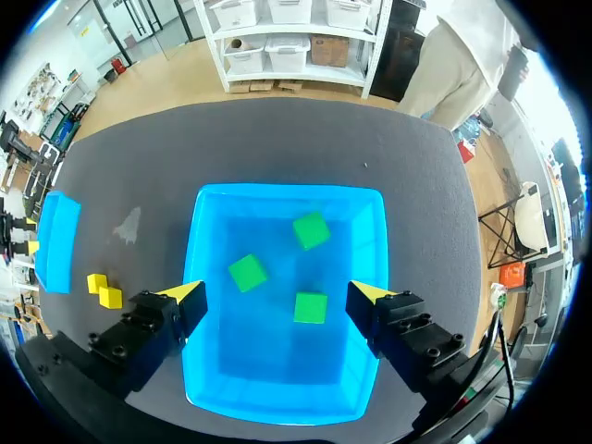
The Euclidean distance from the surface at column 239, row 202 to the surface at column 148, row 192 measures 19.5 cm.
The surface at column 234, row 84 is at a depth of 126.9 cm.
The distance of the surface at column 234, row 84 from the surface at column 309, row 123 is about 141.8 cm.
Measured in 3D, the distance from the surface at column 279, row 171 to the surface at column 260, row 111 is 12.4 cm.
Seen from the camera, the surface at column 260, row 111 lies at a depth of 28.7 cm.
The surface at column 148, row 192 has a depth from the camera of 26.0 cm.
